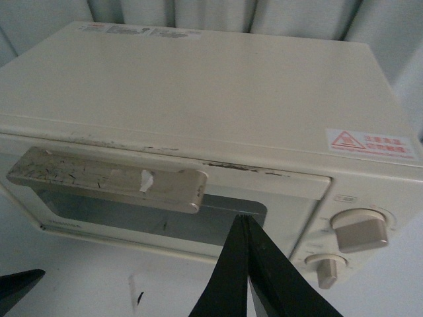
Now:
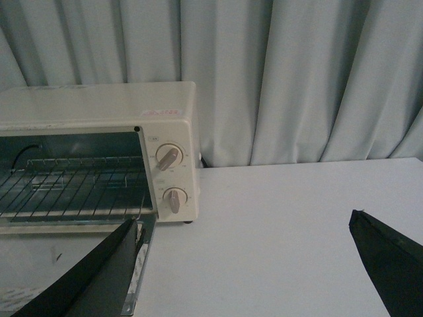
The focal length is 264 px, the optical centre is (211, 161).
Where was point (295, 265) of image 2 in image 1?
out of view
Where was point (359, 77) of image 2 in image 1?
out of view
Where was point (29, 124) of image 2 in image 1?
[112, 138]
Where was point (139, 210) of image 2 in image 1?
hidden
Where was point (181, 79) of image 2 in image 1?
[344, 38]
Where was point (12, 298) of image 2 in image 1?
out of view
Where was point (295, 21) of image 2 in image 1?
out of view
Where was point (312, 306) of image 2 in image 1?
out of view
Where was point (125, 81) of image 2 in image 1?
[247, 29]
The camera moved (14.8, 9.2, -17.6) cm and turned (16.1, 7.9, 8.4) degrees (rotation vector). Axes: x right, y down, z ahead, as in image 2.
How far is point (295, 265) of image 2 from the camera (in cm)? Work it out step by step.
In image 1: out of view, so can't triangulate
Depth by eye ≈ 38.7 cm
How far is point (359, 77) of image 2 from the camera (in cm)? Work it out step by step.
In image 1: out of view, so can't triangulate
Depth by eye ≈ 48.5 cm
